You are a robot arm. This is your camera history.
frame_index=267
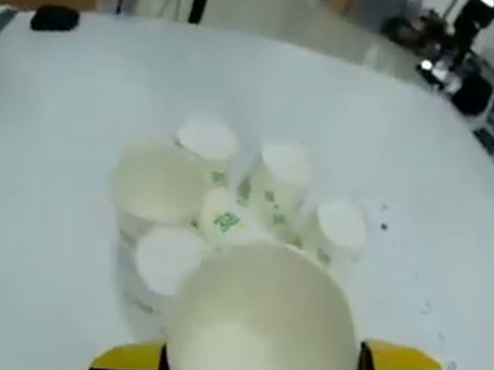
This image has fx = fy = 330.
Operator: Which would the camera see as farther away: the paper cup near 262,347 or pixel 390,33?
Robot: pixel 390,33
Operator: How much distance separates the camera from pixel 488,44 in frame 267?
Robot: approx. 142.4 inches
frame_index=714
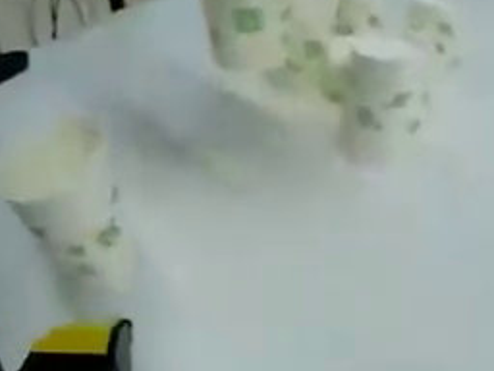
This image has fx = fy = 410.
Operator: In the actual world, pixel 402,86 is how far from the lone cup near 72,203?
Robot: approx. 8.5 inches
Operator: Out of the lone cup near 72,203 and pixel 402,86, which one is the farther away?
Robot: pixel 402,86
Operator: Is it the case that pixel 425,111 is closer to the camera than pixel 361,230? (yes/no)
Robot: no
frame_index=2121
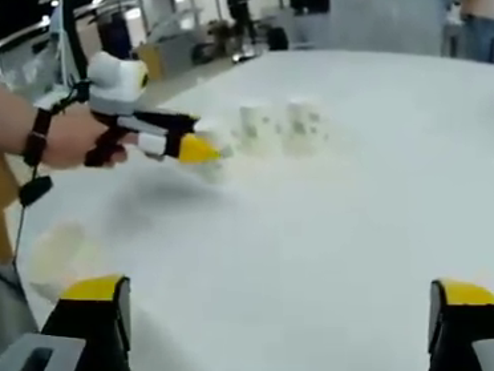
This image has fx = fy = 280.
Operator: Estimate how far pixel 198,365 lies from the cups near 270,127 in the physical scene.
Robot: approx. 12.7 inches
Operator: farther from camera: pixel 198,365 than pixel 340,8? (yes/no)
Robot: no
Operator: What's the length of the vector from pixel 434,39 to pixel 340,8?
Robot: approx. 16.1 inches
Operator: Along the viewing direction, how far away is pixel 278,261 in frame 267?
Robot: approx. 4.4 inches
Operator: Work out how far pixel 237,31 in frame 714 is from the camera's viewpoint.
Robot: approx. 9.3 inches
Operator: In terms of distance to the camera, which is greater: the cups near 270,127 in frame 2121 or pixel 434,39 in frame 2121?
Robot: pixel 434,39 in frame 2121
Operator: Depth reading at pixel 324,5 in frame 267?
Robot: approx. 175.6 inches
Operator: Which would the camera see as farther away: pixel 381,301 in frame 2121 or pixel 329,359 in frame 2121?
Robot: pixel 381,301 in frame 2121
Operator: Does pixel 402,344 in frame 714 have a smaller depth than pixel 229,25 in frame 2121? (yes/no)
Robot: yes
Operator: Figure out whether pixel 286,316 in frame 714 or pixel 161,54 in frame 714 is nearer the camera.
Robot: pixel 286,316 in frame 714
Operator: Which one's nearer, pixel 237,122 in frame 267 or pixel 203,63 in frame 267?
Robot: pixel 237,122 in frame 267
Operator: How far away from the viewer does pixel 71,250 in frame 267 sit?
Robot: approx. 10.2 inches
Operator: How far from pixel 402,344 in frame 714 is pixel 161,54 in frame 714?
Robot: approx. 17.4 inches
